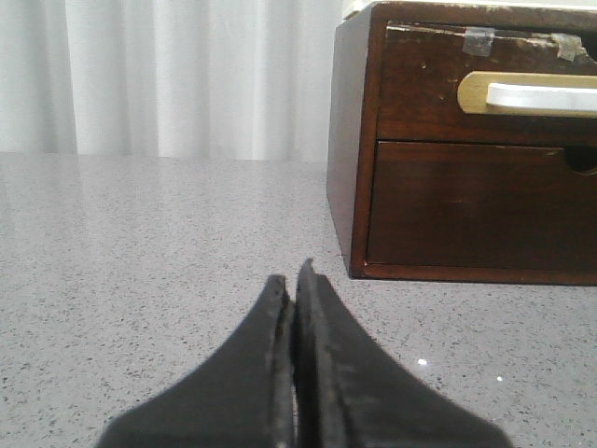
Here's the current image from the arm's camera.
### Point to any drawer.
485,84

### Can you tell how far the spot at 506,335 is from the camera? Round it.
0.31 m.

